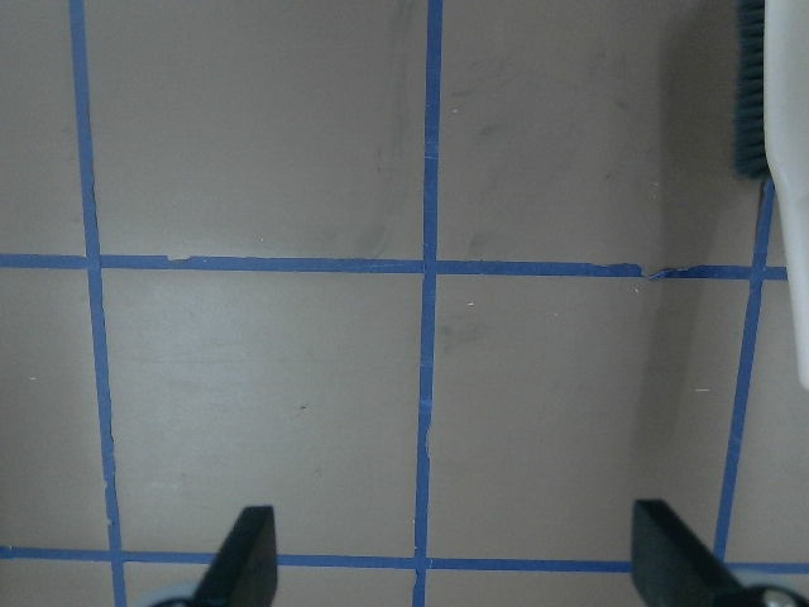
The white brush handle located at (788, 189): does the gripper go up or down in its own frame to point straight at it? Up
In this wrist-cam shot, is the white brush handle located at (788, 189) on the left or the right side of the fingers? Right
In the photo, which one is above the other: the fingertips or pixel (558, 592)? The fingertips
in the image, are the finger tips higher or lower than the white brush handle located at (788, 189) Lower
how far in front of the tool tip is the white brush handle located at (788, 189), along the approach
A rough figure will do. About 21 centimeters
